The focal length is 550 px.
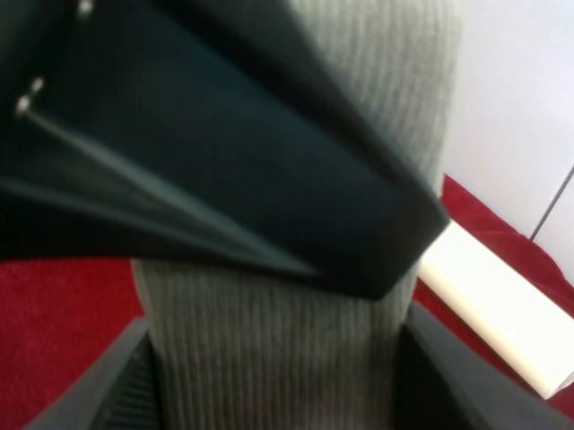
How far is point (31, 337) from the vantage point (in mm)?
368

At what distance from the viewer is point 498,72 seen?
48.2 centimetres

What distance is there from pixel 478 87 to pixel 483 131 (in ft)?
0.131

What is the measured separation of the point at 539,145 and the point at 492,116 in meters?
0.053

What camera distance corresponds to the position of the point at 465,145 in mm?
535

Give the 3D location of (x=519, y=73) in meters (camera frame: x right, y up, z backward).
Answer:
(0.189, 0.128, -0.463)

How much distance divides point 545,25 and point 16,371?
1.484 ft

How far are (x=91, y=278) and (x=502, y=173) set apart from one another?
1.187 ft

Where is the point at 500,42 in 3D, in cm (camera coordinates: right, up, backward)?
(17.5, 15.5, -46.9)

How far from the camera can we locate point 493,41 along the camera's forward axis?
474 mm

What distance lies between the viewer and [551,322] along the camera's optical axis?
0.342 metres

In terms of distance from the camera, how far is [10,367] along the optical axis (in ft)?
1.146

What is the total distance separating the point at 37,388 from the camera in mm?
343

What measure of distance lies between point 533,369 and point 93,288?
301 millimetres

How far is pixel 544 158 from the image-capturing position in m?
0.463

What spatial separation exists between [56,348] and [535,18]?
429mm

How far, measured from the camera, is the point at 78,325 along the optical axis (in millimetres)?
379

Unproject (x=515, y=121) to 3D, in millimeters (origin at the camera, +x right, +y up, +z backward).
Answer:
(192, 91, -479)
